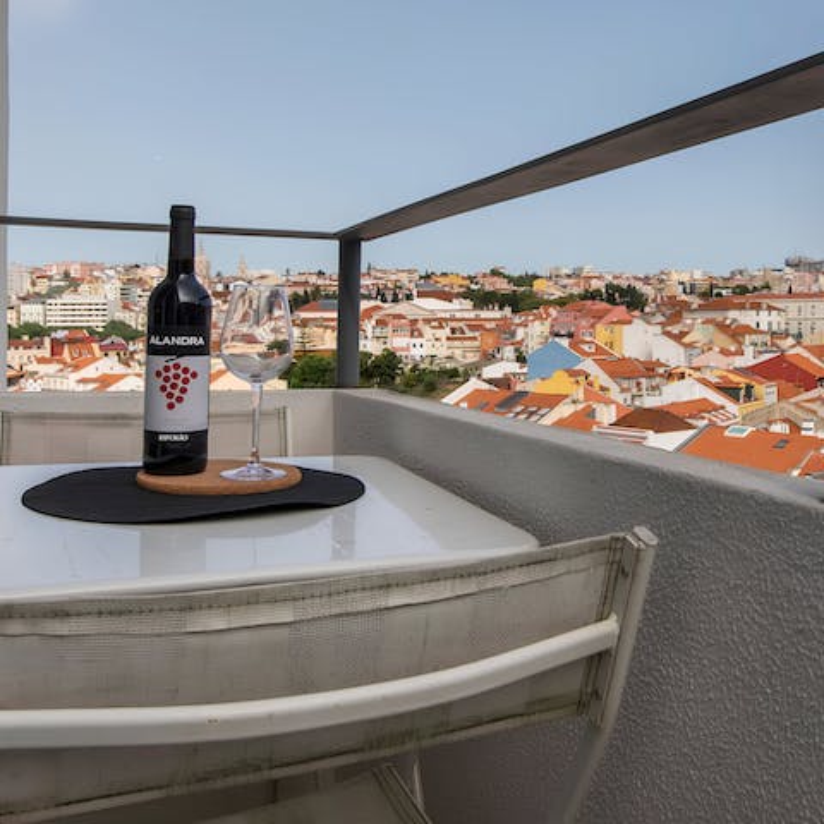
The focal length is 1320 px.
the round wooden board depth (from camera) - 1.50 m
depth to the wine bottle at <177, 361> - 1.48 m
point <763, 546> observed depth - 1.19 m
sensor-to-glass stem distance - 1.58 m
